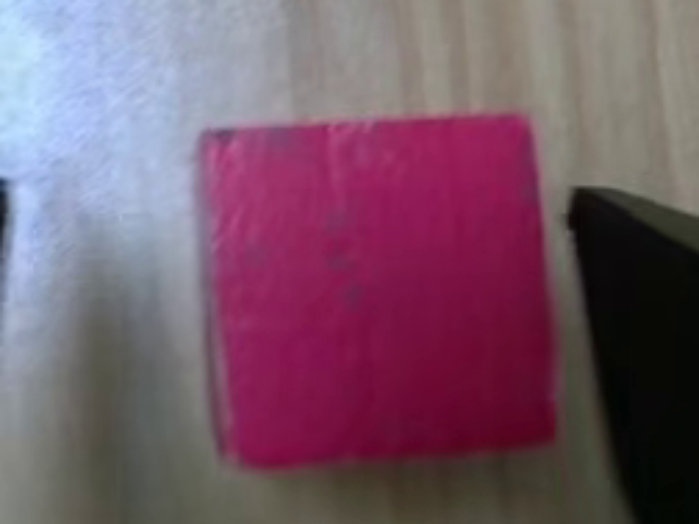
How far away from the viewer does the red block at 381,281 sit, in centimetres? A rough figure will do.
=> 12
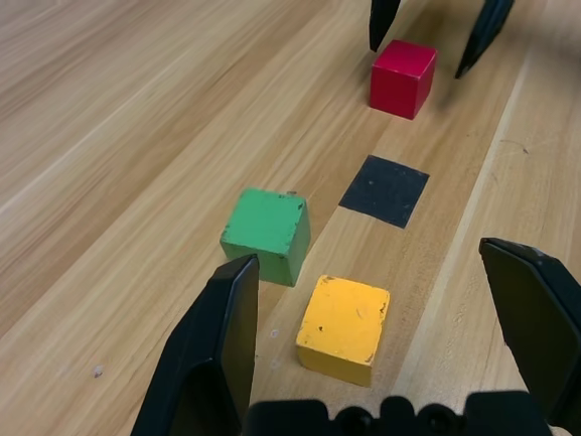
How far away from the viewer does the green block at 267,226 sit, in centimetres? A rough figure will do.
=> 23
